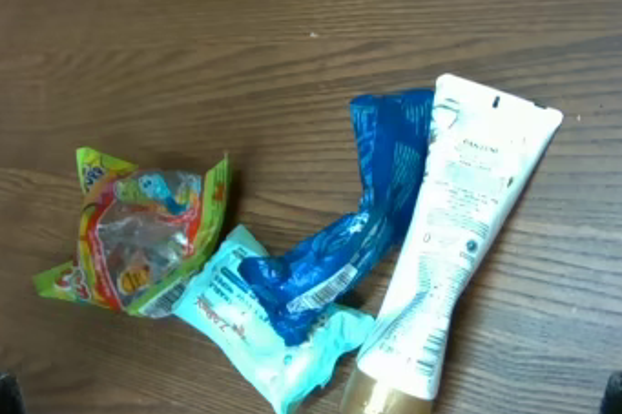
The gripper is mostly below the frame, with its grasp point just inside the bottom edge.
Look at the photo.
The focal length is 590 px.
Prompt: From the tips of the fingers, how far forward along the approach axis is the blue wrapper at (300,281) in centimeters? Round it.
Response: Approximately 23 centimeters.

Prompt: how much distance between gripper fingers and the white tube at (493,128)
Answer in centimeters. Round it.
Response: Approximately 29 centimeters.

